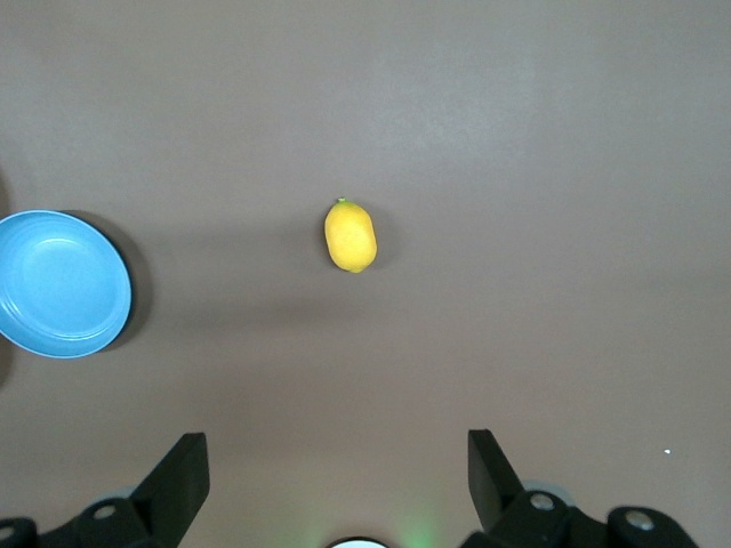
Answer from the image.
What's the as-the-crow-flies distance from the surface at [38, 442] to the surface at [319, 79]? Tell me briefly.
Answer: About 0.659 m, straight-line.
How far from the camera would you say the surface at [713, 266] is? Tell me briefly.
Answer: Roughly 0.592 m.
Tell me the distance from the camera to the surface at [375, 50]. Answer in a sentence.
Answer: The camera is 0.524 m from the surface at [375, 50].
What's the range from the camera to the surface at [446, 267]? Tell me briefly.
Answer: 0.590 m from the camera.
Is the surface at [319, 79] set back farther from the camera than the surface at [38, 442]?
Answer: no
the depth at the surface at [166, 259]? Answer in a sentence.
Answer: It's roughly 0.584 m from the lens.
